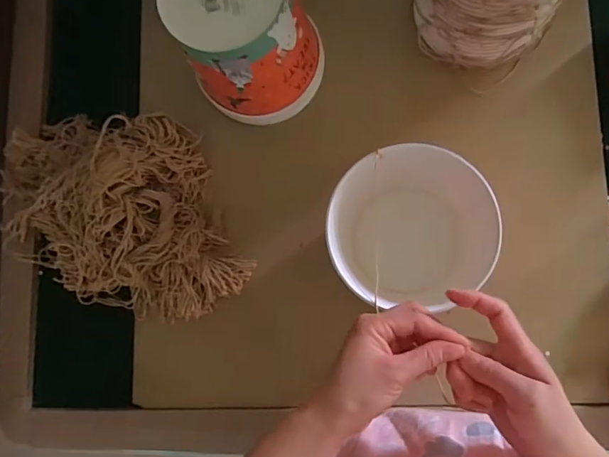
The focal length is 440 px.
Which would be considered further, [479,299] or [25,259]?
[25,259]

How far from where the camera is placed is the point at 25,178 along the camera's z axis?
623 mm

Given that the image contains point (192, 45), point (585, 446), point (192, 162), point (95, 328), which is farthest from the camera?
point (95, 328)

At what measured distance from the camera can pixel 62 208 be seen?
1.831 ft

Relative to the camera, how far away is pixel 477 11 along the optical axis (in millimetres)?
440

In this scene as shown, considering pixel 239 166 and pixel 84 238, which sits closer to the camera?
pixel 84 238

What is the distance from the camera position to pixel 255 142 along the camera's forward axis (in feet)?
2.004

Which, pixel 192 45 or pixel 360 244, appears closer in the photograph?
pixel 192 45

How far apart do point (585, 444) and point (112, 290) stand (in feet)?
1.686

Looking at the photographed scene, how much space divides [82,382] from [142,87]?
411mm

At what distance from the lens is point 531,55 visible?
0.542 meters

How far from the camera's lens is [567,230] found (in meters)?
0.520

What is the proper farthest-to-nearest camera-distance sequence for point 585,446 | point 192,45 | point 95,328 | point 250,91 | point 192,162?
1. point 95,328
2. point 192,162
3. point 250,91
4. point 192,45
5. point 585,446

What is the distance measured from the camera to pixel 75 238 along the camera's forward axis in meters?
0.551

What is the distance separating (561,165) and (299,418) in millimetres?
441

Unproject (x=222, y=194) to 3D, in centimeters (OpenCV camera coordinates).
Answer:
(-10.6, -4.4, 59.3)

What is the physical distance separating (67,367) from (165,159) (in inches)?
12.51

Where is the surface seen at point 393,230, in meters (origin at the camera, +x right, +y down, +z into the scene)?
(0.106, 0.003, 0.521)

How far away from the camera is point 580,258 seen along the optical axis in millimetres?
508

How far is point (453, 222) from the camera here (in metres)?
0.497

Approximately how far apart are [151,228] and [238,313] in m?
0.155

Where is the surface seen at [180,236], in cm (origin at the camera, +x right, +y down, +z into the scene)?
(-14.8, 0.9, 55.2)

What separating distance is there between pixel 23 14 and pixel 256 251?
18.53 inches
